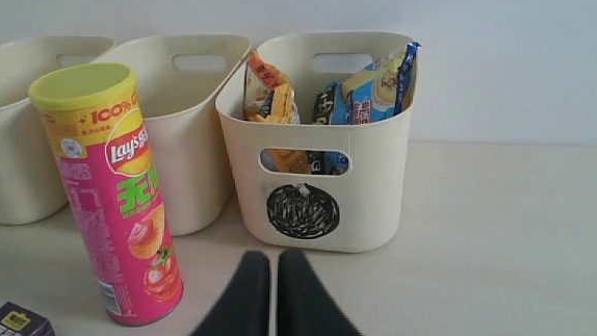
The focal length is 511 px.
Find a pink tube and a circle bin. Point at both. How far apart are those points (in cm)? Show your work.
Pink tube: pixel (120, 202), depth: about 37.5 cm
Circle bin: pixel (364, 192), depth: about 44.0 cm
Gap across the image: about 18.9 cm
Depth gap = 44.0 - 37.5 = 6.5 cm
Total distance = sqrt(gap across the image^2 + depth gap^2) = sqrt(18.9^2 + 6.5^2) = 20.0 cm
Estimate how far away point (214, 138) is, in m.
0.496
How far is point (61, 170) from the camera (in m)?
0.367
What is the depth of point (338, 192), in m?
0.442
